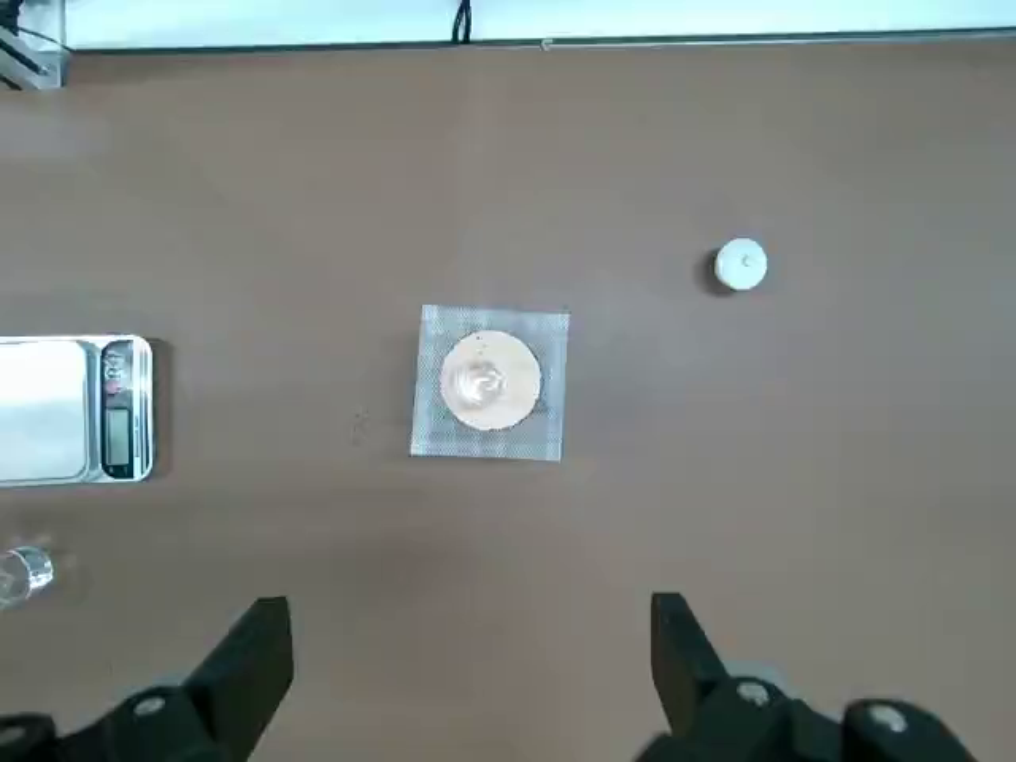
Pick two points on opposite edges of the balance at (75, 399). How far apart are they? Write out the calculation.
Actual span ~ 14.3 cm
Edge pixels: (74, 337), (77, 481)
Apparent span = sqrt((77 - 74)**2 + (481 - 337)**2) = 144 px
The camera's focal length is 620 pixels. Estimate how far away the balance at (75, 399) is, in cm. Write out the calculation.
Distance = focal length * actual span / apparent span = 620 * 14.3 / 144 = 61.6 cm
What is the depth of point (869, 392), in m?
0.648
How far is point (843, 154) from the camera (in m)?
0.652
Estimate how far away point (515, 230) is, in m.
0.647
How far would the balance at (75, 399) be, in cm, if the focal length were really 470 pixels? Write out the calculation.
Distance = focal length * actual span / apparent span = 470 * 14.3 / 144 = 46.7 cm
